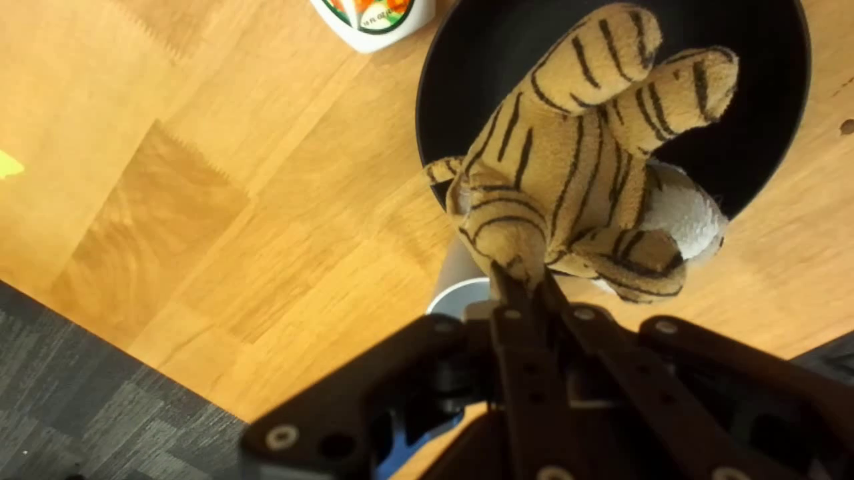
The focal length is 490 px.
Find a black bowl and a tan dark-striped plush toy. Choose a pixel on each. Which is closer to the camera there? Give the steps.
Black bowl: pixel (496, 35), depth ~ 25.7 cm
Tan dark-striped plush toy: pixel (568, 204), depth ~ 16.7 cm
Compare the depths: 16.7 < 25.7
Answer: tan dark-striped plush toy
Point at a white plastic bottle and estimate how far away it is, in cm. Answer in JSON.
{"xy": [371, 22], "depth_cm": 23.4}
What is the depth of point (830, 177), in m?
0.297
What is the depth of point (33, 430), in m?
2.016
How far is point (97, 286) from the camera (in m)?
0.410
